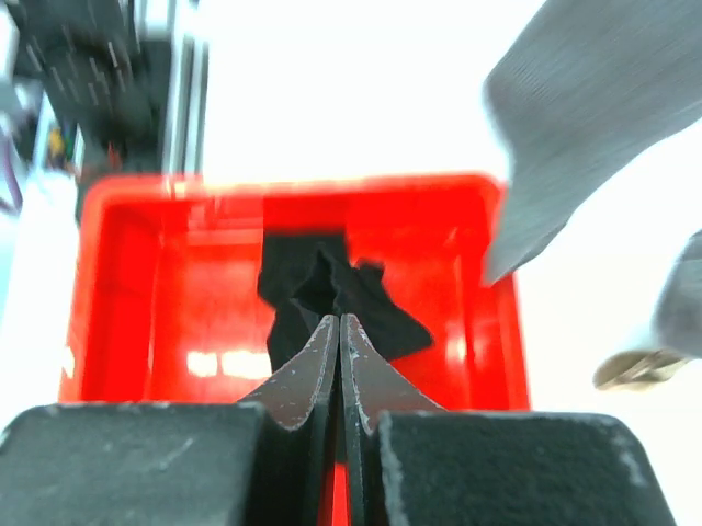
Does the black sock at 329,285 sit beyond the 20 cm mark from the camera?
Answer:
Yep.
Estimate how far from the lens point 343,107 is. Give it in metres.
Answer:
0.409 m.
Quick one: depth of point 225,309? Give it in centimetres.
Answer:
35.9 cm.
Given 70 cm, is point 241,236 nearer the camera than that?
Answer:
Yep.
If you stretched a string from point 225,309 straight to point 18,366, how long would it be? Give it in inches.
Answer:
6.9 in.
